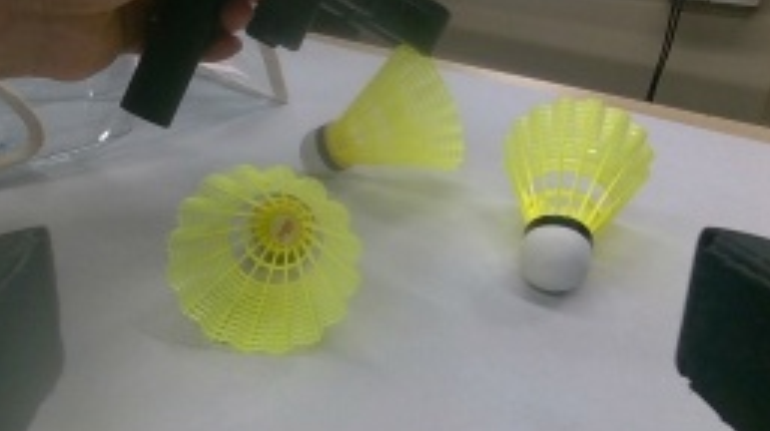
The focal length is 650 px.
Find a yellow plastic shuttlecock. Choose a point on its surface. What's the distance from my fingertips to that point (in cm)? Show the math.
Where the fingertips would meet: pixel (361, 255), depth ≈ 11.2 cm
Yellow plastic shuttlecock: pixel (265, 243), depth ≈ 25.9 cm
Forward = object depth - fingertip depth = 25.9 - 11.2 = 14.7 cm
Right of the fingertips ≈ -2.7 cm
Down from the fingertips ≈ 0.6 cm
Straight-line distance = √(forward² + right² + down²) = √(14.7² + (-2.7)² + 0.6²) = 15.0 cm
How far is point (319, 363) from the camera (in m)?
0.22
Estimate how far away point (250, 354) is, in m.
0.22
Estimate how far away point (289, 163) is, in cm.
36.9
